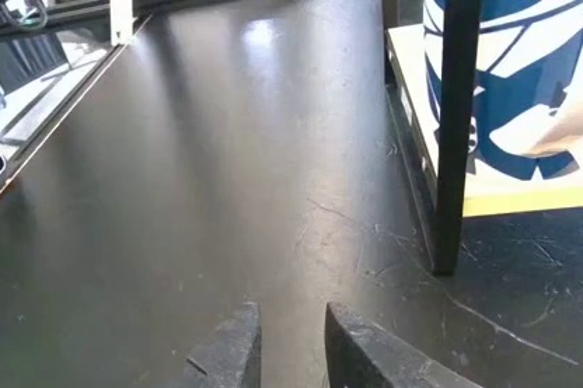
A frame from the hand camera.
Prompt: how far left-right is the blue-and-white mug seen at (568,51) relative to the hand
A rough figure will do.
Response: 0.08 m right.

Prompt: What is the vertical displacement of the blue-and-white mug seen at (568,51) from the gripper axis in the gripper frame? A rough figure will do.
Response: 0.07 m up.

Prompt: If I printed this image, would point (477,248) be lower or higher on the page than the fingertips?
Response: Higher.

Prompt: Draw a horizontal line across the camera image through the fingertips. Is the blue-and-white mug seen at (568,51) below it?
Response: No.

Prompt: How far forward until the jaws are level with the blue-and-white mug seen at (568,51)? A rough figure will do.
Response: 0.06 m.

